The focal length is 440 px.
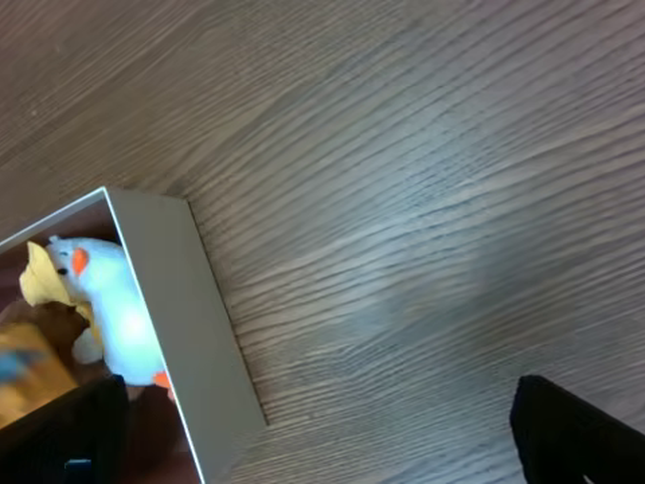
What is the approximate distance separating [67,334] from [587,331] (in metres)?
0.345

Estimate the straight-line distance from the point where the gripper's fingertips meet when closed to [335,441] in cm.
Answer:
25.2

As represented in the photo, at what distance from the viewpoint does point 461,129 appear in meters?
0.300

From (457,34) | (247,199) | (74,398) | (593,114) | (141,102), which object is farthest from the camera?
(141,102)

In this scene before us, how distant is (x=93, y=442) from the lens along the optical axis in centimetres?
8.2

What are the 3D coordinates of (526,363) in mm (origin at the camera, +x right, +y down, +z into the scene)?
(133, 79, 287)

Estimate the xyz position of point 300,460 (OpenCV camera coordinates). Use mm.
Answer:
(-17, 165, 328)

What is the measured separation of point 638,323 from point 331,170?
0.727 feet

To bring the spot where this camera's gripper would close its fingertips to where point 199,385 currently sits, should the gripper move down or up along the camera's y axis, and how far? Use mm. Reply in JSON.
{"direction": "down", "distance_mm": 56}

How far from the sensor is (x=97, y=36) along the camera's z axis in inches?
15.15

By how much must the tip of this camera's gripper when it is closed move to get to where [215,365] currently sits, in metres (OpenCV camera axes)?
(-0.072, 0.051, 0.206)

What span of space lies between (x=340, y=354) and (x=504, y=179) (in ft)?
0.547

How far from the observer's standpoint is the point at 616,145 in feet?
0.900

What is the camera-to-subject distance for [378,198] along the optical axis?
315 millimetres

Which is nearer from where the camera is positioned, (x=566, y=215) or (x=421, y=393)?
(x=566, y=215)

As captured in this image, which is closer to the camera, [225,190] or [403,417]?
[403,417]

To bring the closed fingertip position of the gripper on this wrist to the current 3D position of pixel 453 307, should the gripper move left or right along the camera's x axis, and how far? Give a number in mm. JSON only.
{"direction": "right", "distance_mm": 92}

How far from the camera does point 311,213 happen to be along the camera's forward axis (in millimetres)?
328

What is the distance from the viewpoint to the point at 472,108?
0.977 feet

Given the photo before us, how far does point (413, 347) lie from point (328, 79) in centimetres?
20.5

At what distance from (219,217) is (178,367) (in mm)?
129

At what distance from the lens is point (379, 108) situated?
0.315m

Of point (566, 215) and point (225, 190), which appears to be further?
point (225, 190)

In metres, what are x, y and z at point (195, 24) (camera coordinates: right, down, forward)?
(-0.106, -0.180, 0.357)

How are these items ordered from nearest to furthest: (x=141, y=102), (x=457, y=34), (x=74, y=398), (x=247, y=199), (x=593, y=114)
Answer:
(x=74, y=398) < (x=593, y=114) < (x=457, y=34) < (x=247, y=199) < (x=141, y=102)

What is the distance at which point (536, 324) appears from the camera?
0.936ft

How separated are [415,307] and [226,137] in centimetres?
19.7
